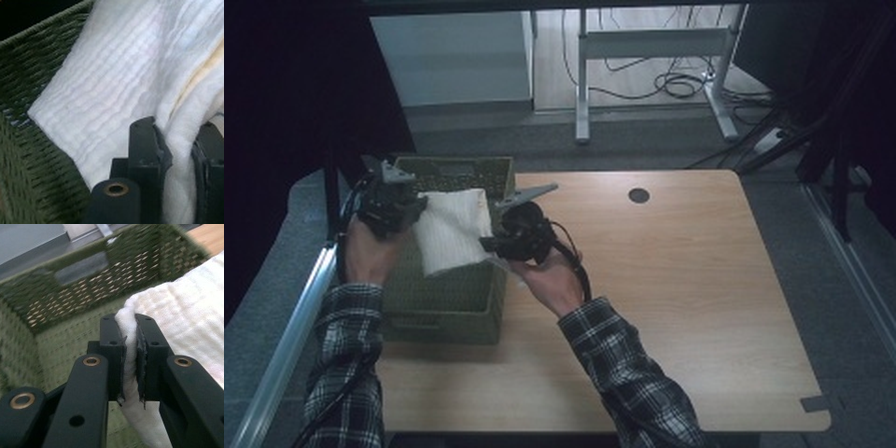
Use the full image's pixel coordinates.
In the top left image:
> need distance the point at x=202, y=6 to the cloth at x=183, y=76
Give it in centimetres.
Around 4.9 centimetres.
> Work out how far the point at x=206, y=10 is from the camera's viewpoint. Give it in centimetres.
Around 13.0 centimetres.
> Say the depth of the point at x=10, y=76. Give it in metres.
Around 0.341 metres.
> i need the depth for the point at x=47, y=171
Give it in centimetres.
Around 33.3 centimetres.
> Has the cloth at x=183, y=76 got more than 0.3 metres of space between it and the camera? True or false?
False.
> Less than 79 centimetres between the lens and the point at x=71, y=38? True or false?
True.
